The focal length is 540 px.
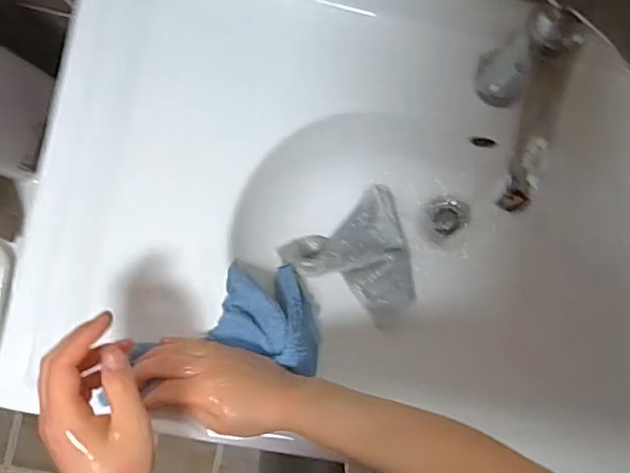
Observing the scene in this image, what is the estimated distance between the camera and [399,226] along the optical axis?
0.661m

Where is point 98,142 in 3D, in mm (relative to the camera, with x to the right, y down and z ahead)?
(-193, -84, 524)

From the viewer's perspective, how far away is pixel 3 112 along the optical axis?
0.768 meters

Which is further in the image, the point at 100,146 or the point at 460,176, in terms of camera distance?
the point at 460,176

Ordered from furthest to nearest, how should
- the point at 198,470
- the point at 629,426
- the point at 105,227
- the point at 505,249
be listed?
the point at 198,470, the point at 505,249, the point at 629,426, the point at 105,227

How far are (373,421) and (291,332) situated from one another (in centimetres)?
12.9

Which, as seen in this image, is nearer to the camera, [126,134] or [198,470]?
[126,134]

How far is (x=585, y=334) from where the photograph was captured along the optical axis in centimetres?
64.8

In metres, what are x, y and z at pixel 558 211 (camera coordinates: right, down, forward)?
(0.318, -0.033, 0.662)

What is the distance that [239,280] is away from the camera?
21.39 inches

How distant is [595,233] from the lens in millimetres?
628

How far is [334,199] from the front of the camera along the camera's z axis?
25.10 inches

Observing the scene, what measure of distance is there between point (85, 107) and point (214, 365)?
0.854ft

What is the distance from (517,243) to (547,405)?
225 mm

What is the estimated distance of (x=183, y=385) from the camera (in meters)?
0.475

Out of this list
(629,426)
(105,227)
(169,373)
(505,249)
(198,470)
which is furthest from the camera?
(198,470)

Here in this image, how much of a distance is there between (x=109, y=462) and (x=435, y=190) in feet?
1.499

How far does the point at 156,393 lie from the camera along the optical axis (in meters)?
0.479

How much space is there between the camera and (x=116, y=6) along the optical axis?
519mm

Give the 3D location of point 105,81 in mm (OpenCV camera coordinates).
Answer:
(-187, -141, 525)

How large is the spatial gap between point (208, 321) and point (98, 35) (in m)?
0.279

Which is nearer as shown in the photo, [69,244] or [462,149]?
[69,244]

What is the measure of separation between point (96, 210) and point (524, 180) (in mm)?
382
